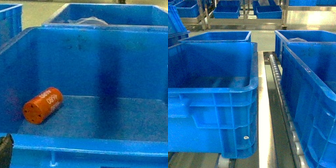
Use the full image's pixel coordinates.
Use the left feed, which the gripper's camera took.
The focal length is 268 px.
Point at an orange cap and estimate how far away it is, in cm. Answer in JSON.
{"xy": [42, 104], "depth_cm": 49.8}
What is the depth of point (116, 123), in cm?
51.9
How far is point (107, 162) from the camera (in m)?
0.179
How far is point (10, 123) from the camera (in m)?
0.436
